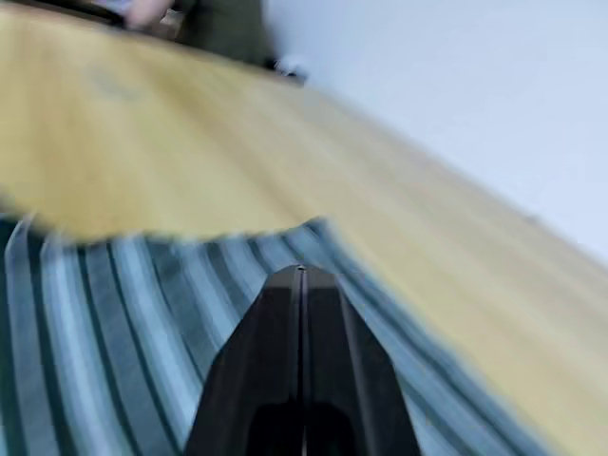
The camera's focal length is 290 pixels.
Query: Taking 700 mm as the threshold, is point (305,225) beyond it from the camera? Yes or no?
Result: no
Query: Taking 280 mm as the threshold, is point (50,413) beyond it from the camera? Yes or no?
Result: no
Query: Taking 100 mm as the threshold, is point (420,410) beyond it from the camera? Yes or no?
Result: yes
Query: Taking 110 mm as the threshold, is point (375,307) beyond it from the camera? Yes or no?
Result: yes
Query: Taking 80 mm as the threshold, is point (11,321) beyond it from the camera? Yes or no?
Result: yes
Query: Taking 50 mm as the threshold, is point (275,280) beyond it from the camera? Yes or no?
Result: yes
